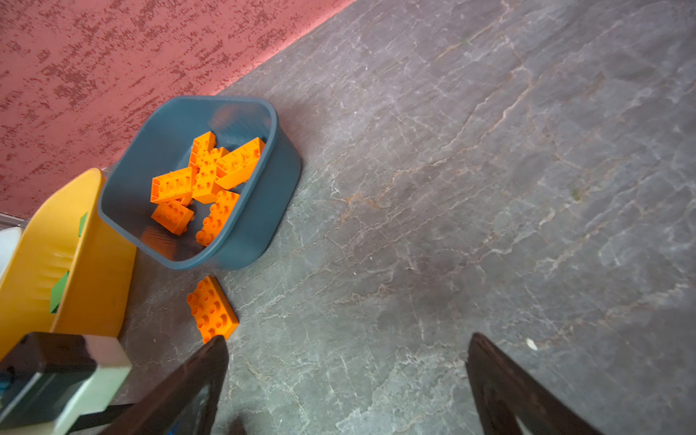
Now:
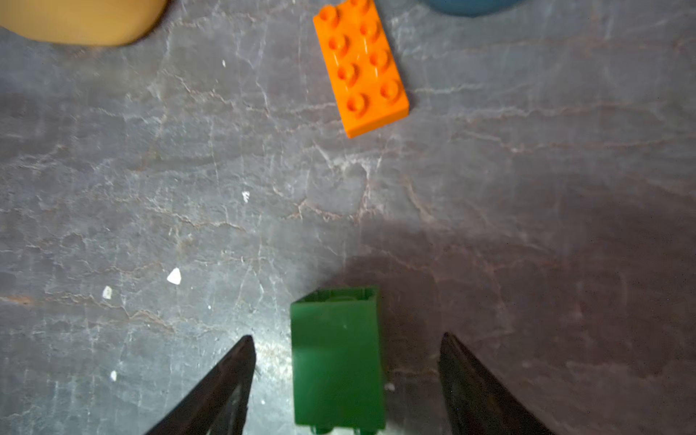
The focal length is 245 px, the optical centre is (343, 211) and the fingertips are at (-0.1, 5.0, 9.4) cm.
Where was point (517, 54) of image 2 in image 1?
[274, 269]
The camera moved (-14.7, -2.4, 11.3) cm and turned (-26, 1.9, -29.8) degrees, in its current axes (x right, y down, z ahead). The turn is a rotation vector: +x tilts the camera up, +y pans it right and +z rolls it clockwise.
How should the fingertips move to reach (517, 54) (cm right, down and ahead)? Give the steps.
Match in image 1: (274, 269)
Lens distortion: small
Without the rotation = (274, 269) rotated by (26, -1.9, 29.8) degrees = (272, 114)
Shift in x = 272 - 517 = -245 px
Pixels from centre = 272 - 343 = -71 px
Depth = (focal length · move right - pixels from centre · move ahead) / shift = (245 · (-14.7) - (-71) · 11.3) / (-245) = (-3601.5 - (-802.3)) / (-245) = -2799.2 / (-245) = 11.4 cm
Right of the camera ≈ 8.1 cm
Down from the camera ≈ -6.9 cm
From the fingertips = (right, down, depth) - fingertips = (8.1, -6.9, 11.4) - (-0.1, 5.0, 9.4) = (8.2, -11.9, 2.0) cm
Between the fingers? no
